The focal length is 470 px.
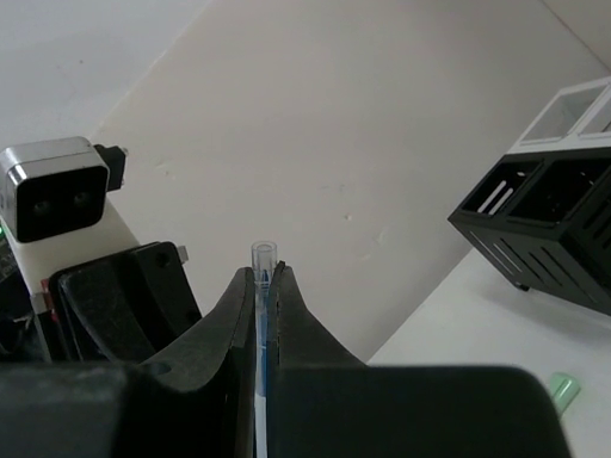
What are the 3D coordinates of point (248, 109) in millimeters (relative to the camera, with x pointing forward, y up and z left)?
(718, 185, 87)

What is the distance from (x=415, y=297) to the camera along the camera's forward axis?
2.546ft

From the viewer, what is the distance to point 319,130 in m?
0.732

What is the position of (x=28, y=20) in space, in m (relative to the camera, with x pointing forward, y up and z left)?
(0.676, 0.313, 0.417)

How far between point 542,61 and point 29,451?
878mm

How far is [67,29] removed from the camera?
0.684 m

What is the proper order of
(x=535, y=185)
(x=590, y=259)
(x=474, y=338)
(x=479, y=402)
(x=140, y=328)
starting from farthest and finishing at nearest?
1. (x=474, y=338)
2. (x=535, y=185)
3. (x=590, y=259)
4. (x=140, y=328)
5. (x=479, y=402)

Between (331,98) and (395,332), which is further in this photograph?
(395,332)

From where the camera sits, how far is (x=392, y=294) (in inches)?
30.36

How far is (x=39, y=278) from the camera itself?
213 mm

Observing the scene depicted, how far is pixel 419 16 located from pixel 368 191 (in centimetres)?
28.5

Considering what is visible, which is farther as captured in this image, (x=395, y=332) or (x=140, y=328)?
(x=395, y=332)

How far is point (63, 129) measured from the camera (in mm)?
699

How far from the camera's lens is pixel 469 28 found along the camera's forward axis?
2.434ft

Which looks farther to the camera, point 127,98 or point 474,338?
point 127,98

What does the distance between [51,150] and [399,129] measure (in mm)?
615

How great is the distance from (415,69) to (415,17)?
8.1 centimetres

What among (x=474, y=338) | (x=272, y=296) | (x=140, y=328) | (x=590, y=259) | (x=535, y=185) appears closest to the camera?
(x=272, y=296)

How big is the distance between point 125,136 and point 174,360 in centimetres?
69.5

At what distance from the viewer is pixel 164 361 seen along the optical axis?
75mm

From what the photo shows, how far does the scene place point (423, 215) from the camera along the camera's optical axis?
764mm

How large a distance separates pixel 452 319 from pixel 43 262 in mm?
554

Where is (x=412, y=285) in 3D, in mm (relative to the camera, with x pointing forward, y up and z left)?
(773, -91, -172)
